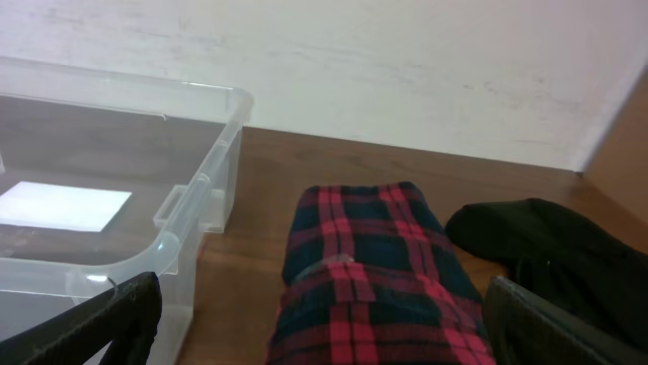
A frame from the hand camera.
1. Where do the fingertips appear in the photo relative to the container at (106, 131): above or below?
Below.
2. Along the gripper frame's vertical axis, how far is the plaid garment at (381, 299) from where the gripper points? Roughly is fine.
Down 0.10 m.
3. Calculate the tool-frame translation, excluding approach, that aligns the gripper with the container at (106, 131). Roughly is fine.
Left 0.24 m and down 0.03 m.
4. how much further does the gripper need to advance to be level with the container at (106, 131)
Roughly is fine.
About 0.28 m.
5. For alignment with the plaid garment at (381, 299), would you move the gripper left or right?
Right.
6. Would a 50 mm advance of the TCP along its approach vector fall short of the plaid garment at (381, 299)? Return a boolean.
True
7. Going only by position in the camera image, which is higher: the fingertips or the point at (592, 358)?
The fingertips.
